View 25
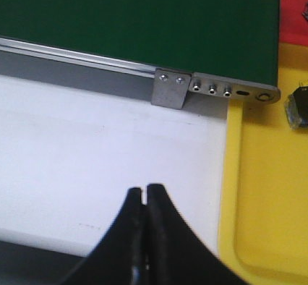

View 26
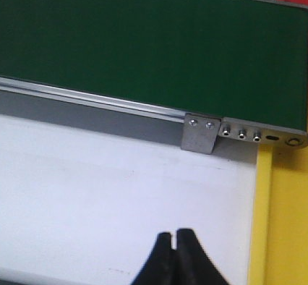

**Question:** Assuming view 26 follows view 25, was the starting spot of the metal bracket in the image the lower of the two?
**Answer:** No

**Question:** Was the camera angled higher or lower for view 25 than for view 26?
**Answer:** Lower

